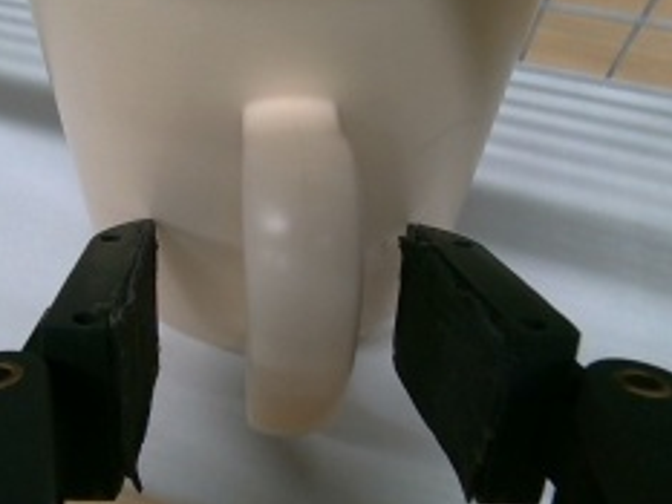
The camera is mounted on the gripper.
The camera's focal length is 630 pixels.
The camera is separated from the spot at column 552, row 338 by 7.4 centimetres.
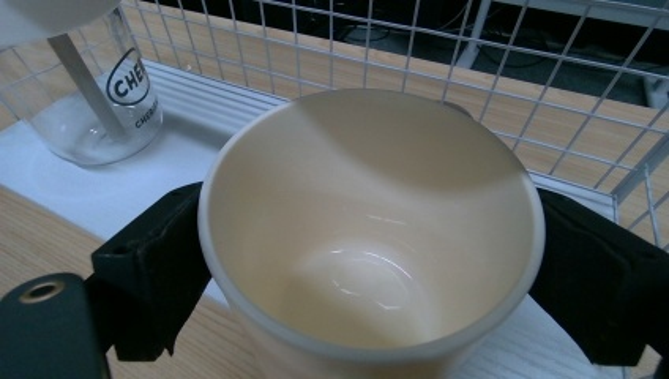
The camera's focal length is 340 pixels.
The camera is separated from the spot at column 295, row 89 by 29.1 centimetres.
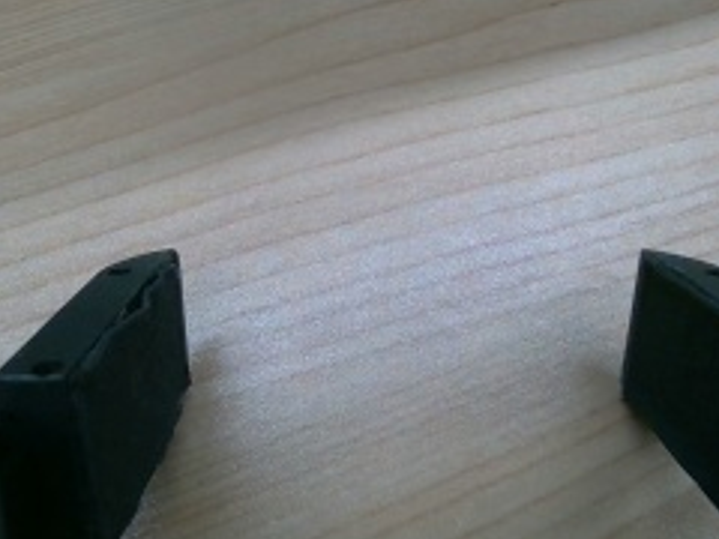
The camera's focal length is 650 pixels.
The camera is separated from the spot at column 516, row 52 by 14.1 centimetres.
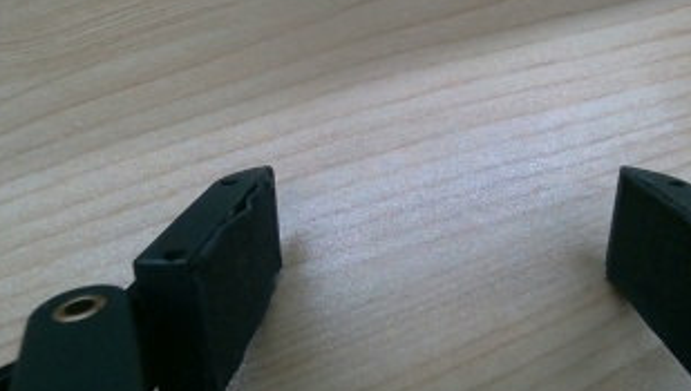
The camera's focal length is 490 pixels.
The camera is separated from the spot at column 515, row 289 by 10.0 centimetres.
